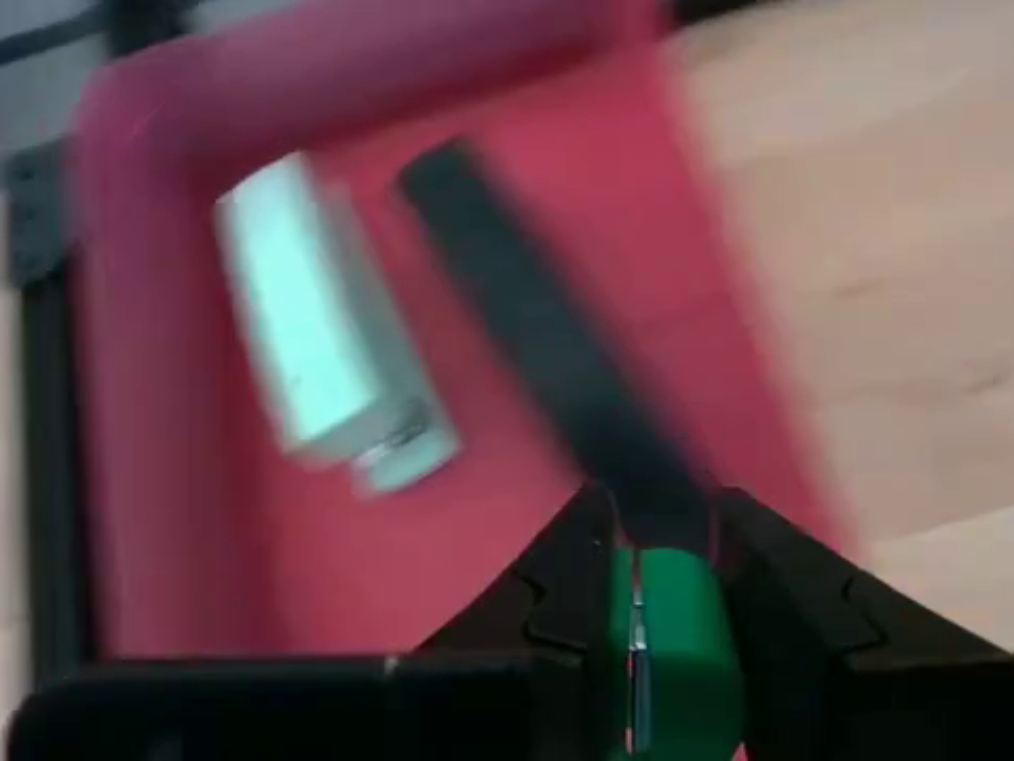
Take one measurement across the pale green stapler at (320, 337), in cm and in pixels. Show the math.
Physical size: about 11.7 cm
Edges: (246, 181), (392, 488)
Size in pixels = sqrt((392 - 246)^2 + (488 - 181)^2) = 340 px
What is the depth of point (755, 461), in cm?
22.9
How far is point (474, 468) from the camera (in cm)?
24.2
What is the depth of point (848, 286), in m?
0.24
